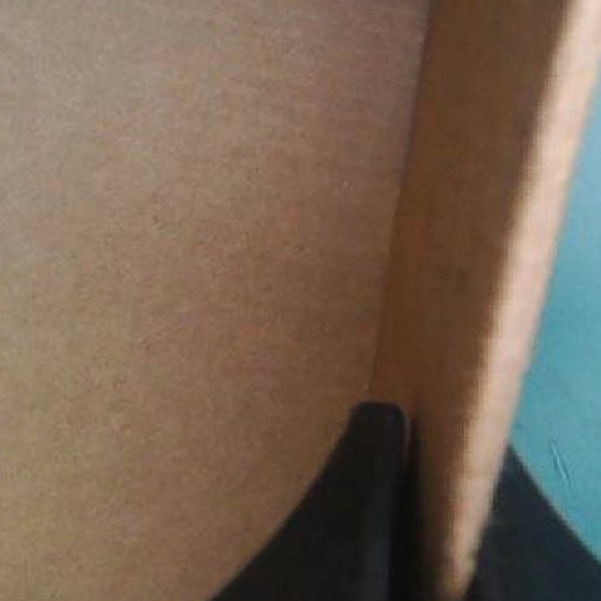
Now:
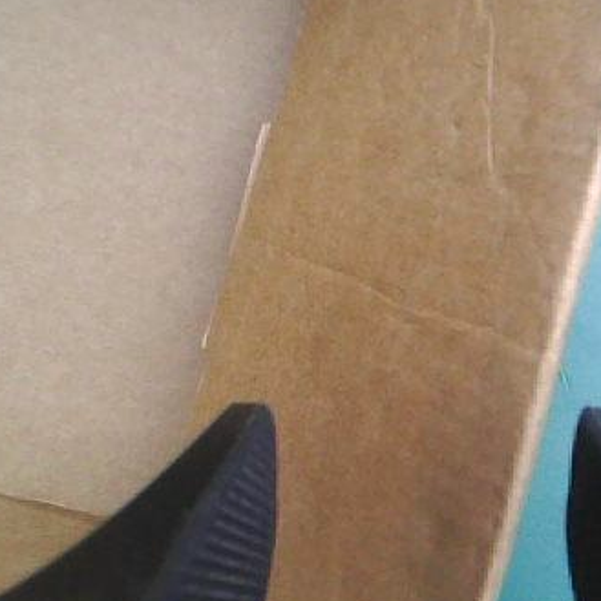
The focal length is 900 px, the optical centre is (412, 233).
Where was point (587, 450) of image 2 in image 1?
on the gripper
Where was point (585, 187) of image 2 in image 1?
moved
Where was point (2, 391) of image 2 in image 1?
out of view
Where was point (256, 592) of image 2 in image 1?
on the gripper
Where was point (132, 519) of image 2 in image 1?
on the gripper
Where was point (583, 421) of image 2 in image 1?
on the gripper
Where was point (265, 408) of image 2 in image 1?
on the gripper
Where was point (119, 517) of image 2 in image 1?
on the gripper
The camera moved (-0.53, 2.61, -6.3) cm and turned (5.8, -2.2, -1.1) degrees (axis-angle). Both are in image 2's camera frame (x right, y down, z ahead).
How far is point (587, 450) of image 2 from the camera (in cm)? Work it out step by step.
Match in image 1: it moves with the camera, so can't triangulate
Depth by eye ≈ 11.0 cm
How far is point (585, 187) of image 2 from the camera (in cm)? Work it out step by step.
Match in image 1: it moved, so can't triangulate
Depth by eye ≈ 11.7 cm
